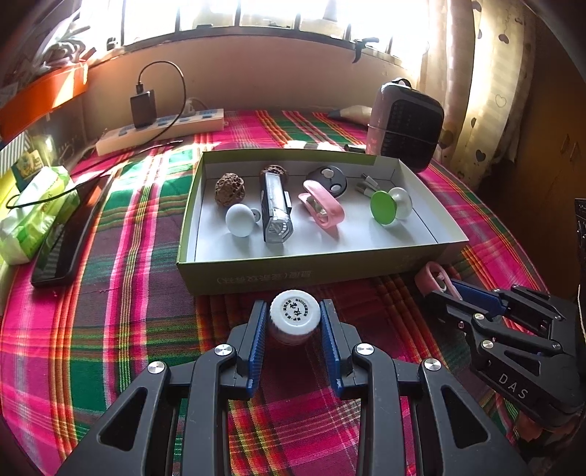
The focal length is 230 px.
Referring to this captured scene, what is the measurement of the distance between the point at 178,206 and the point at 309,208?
0.127 metres

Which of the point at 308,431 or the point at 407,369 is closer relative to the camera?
the point at 407,369

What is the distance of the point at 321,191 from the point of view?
19.3 centimetres

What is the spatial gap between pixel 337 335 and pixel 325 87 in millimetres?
589

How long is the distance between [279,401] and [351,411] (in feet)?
0.140

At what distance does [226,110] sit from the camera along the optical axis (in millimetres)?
445

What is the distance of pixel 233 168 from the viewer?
8.85 inches

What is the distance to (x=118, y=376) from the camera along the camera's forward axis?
9.3 centimetres

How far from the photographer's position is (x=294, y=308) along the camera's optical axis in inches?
4.47

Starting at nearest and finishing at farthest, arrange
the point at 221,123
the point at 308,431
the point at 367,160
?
the point at 308,431 → the point at 367,160 → the point at 221,123

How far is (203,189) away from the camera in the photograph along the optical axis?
21.0 centimetres

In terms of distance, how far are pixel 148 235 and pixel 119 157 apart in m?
0.231

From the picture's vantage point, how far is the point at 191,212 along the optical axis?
0.513ft

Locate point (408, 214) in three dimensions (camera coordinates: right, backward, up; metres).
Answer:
(0.118, -0.206, 0.035)

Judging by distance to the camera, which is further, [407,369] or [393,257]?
[393,257]

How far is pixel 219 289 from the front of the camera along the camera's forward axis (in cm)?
13.8

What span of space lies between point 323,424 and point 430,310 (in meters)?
0.121

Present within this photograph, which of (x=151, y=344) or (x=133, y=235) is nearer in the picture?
(x=151, y=344)

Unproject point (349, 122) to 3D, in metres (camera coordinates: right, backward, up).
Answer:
(0.132, -0.460, 0.297)

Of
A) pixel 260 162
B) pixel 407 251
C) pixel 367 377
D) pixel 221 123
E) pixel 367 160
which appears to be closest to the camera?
pixel 367 377

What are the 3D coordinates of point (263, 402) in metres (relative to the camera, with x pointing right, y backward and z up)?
(-0.016, -0.104, -0.085)

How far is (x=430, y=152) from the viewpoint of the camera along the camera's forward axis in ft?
0.906

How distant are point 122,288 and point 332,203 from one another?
18.4 cm
